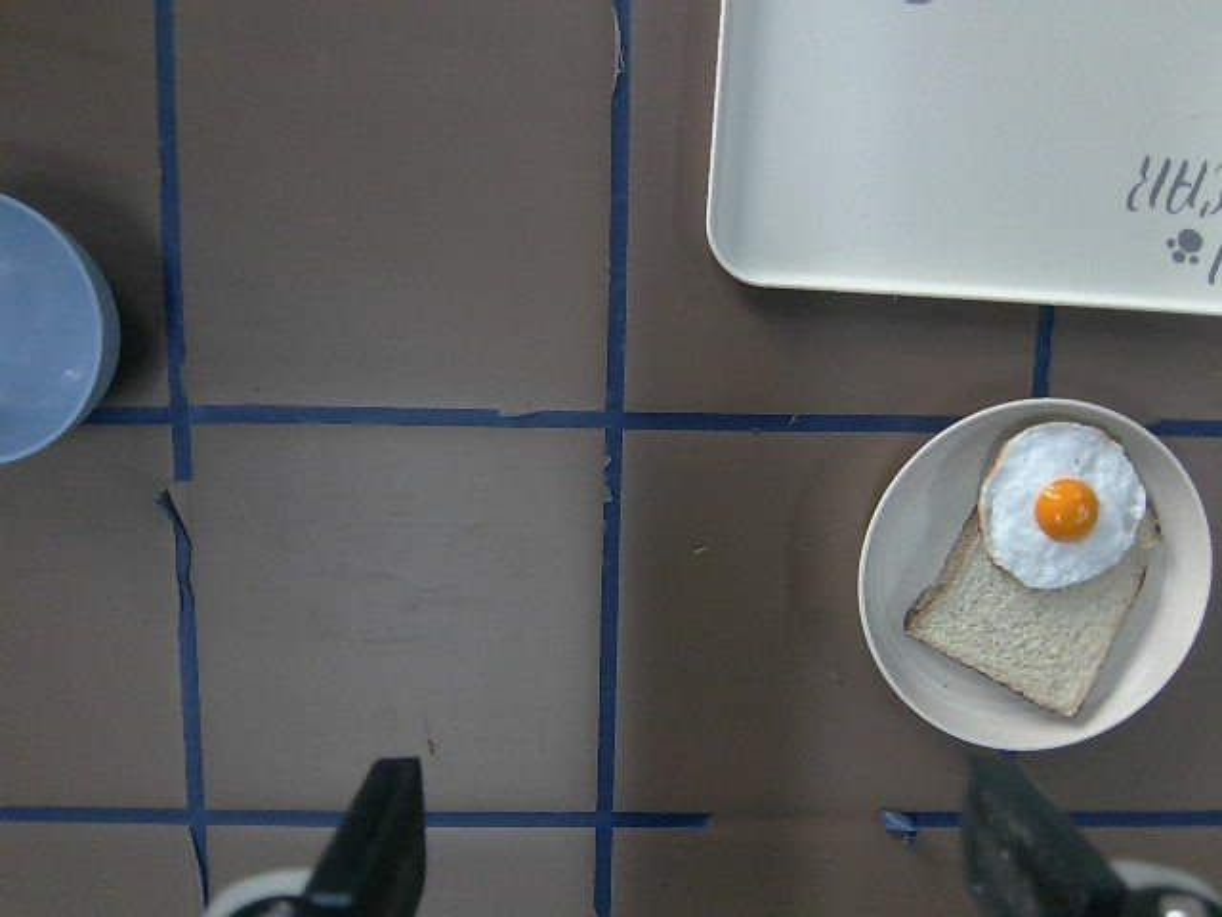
<question>width of the fried egg? I need it in inches. Tell me briefly.</question>
<answer>Approximately 3.6 inches.</answer>
<question>What's the spatial distance between the plate at (923, 511) and the bread at (1041, 640)? I need it in inches. Tell me briefly.</question>
<answer>3.9 inches or so.</answer>
<question>depth of the fried egg
I need it in inches. Tell me briefly.</question>
<answer>That's 18.7 inches.</answer>
